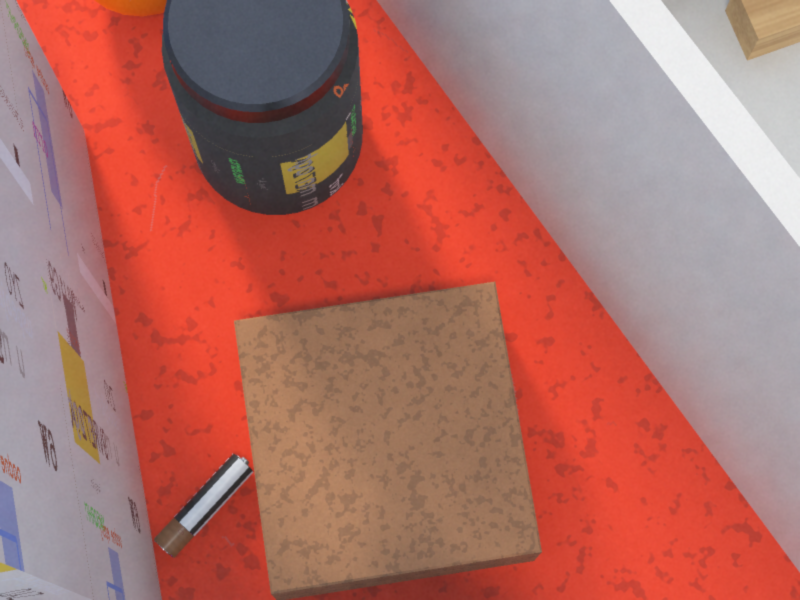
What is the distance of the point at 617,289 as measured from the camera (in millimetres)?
648

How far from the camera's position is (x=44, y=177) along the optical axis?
1.828 ft

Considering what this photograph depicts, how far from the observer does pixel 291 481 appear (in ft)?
2.058

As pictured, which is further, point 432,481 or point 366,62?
point 366,62

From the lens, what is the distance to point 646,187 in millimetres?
544

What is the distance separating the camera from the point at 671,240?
554mm

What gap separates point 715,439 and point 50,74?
0.909 feet

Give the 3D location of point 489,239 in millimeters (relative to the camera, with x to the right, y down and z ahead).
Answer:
(35, -24, 688)

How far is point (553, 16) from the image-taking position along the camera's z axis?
1.724ft

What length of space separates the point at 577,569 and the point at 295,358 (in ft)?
0.437

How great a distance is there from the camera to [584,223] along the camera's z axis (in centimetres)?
63.4

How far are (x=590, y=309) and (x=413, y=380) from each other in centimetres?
8.7

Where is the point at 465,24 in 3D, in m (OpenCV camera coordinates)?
(0.023, -0.097, 0.616)

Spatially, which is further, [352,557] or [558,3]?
[352,557]

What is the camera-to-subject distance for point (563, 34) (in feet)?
1.730

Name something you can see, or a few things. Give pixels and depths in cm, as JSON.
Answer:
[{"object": "box", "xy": [386, 441], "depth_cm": 63.1}, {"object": "jar", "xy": [267, 97], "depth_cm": 57.5}]

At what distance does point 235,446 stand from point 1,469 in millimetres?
274

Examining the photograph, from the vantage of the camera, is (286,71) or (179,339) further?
(179,339)
